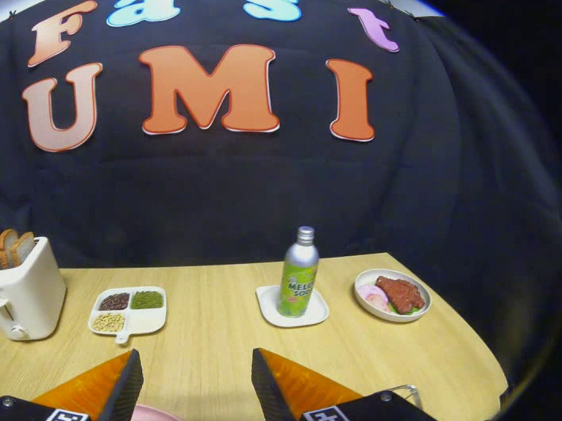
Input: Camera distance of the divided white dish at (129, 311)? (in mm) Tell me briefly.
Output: The camera sees the divided white dish at (129, 311) at a depth of 412 millimetres.
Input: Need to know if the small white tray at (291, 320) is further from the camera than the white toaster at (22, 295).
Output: Yes.
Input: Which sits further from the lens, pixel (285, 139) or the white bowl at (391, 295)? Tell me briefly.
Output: Comparing pixel (285, 139) and the white bowl at (391, 295), the more distant object is pixel (285, 139).
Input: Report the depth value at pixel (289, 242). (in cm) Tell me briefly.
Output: The camera is separated from pixel (289, 242) by 81.2 centimetres.
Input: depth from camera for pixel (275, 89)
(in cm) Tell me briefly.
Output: Measured from the camera, pixel (275, 89) is 64.1 centimetres away.
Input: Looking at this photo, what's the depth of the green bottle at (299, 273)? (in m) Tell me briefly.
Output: From where the picture was taken, the green bottle at (299, 273) is about 0.444 metres away.
